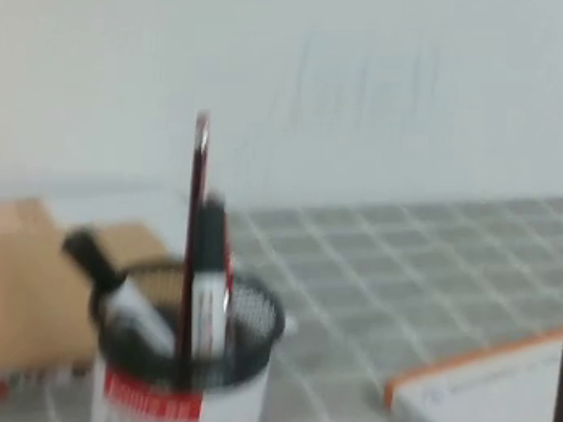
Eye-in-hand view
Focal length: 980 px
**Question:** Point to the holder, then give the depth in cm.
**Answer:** (x=179, y=421), 43.1 centimetres

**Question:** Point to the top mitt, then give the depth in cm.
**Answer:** Top mitt not visible

